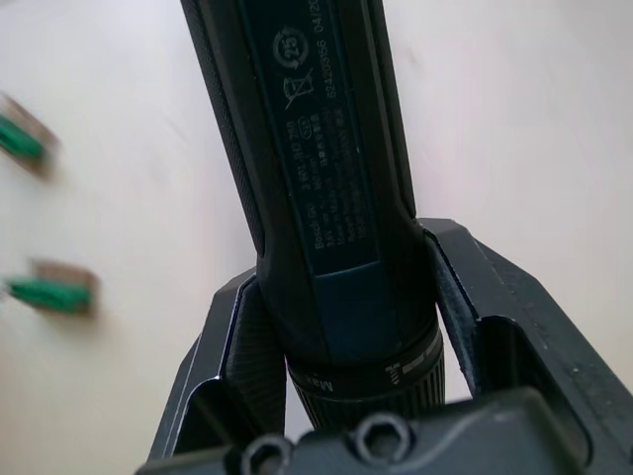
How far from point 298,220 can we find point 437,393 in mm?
55

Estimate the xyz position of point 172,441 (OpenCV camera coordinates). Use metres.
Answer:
(-0.021, 0.030, 0.055)

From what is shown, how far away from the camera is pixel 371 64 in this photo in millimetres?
60

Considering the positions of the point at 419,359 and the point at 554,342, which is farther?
the point at 419,359

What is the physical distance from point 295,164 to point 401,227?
2.2cm

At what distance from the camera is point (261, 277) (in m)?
0.076

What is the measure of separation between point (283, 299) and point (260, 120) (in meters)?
0.033

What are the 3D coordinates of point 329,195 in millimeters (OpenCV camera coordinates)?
(2, -6, 64)

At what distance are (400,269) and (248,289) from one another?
0.097ft

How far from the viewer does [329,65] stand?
0.192 feet

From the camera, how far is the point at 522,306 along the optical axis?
6.0 centimetres

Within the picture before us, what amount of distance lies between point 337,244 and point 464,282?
0.022 metres

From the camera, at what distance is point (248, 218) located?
72mm

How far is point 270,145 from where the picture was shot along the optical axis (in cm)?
6.2

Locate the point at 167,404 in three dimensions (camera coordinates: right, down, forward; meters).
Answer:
(-0.024, 0.027, 0.061)

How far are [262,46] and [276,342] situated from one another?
0.185 feet

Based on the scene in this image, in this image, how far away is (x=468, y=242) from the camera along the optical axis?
0.237 ft

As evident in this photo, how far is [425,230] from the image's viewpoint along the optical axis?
79 millimetres

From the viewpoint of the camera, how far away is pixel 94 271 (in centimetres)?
17.7

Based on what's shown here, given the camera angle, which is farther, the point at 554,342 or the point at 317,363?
the point at 317,363
